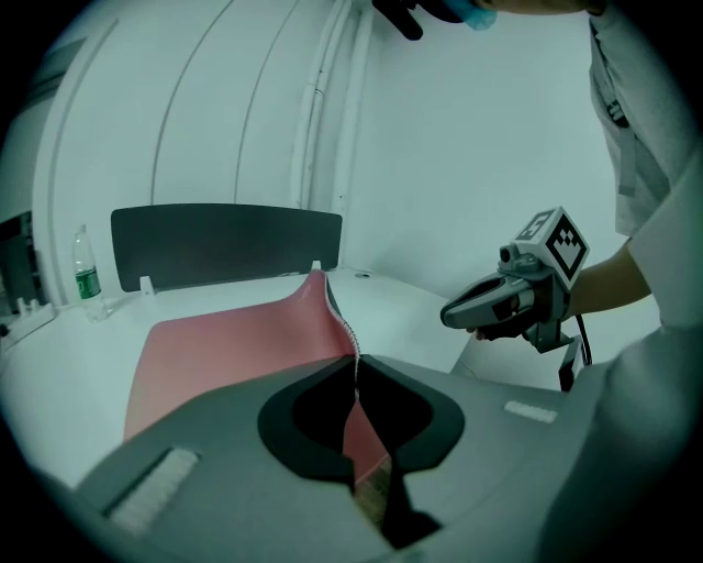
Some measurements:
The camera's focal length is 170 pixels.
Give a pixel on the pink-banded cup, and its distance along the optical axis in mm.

I don't see a pink-banded cup.

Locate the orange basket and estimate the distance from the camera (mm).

I can't see the orange basket here.

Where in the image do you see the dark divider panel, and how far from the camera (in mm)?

x=225, y=244, 436 millimeters

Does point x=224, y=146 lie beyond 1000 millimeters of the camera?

No

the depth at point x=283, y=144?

Approximately 537 millimeters.

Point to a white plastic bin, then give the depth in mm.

I can't spot any white plastic bin.

